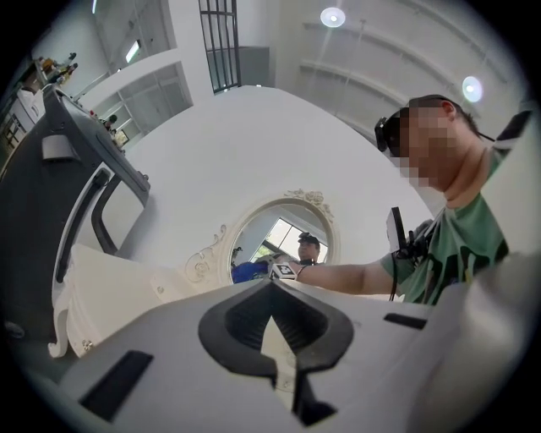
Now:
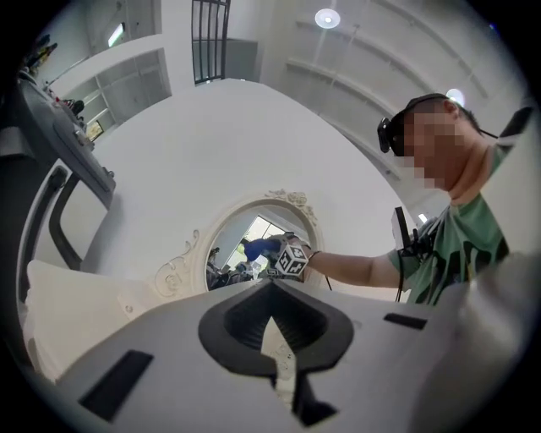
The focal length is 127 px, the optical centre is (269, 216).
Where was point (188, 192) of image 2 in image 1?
[216, 193]
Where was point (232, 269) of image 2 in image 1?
[254, 262]
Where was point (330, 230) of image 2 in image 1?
[346, 227]
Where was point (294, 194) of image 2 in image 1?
[311, 194]
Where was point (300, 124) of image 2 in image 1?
[316, 127]
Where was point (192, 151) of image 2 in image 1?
[217, 157]
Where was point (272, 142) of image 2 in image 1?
[290, 146]
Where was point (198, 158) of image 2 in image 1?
[223, 163]
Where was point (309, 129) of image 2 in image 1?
[326, 131]
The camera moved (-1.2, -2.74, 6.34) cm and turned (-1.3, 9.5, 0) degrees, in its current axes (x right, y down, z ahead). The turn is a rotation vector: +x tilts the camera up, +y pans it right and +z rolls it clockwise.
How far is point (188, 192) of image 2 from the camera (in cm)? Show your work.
In image 1: (216, 193)
Lens distortion: too large to triangulate
Depth ≈ 58.2 cm
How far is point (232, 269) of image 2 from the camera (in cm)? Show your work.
In image 1: (254, 262)
Lens distortion: small
Corrected for the turn = (254, 262) rotated by (1.3, -9.5, 0) degrees = (232, 260)
Disparity in y = 260 - 269 = -9 px, too small to triangulate
Depth ≈ 51.9 cm
